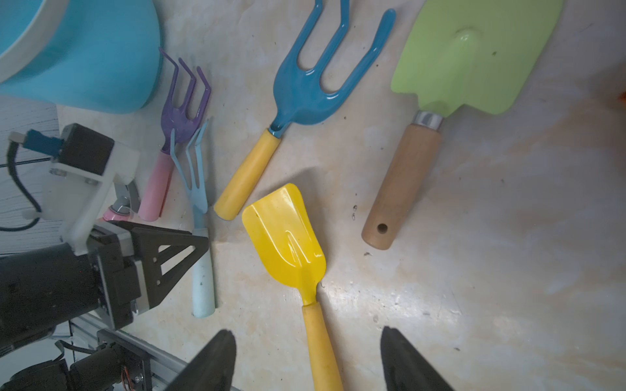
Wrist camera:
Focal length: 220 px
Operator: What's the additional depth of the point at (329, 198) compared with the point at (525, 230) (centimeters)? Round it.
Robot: Seen from the camera, the point at (329, 198) lies further off than the point at (525, 230) by about 6 cm.
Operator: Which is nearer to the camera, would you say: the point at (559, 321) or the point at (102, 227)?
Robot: In the comparison between the point at (559, 321) and the point at (102, 227), the closer to the camera is the point at (559, 321).
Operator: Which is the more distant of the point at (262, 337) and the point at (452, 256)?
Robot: Checking the point at (262, 337) against the point at (452, 256), the farther from the camera turns out to be the point at (262, 337).
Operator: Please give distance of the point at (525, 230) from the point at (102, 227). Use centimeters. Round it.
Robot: The point at (525, 230) and the point at (102, 227) are 31 cm apart.
